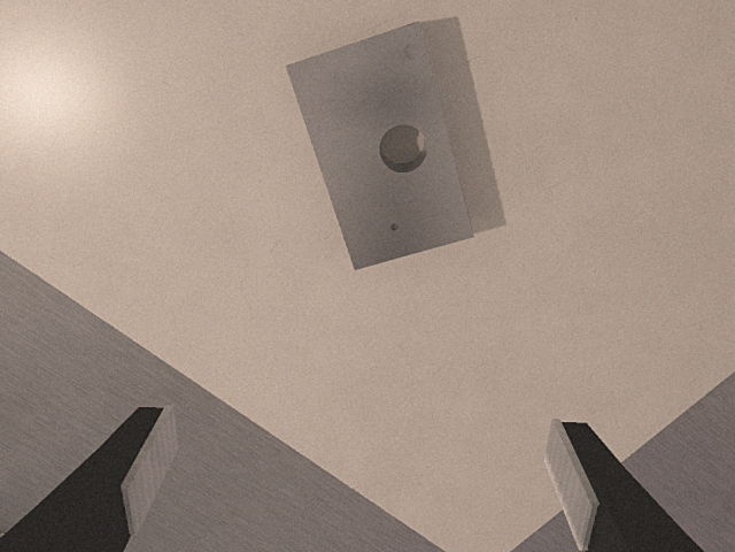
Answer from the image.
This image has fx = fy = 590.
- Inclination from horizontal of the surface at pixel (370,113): 0°
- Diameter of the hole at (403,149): 3.3 cm
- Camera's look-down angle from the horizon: 68°
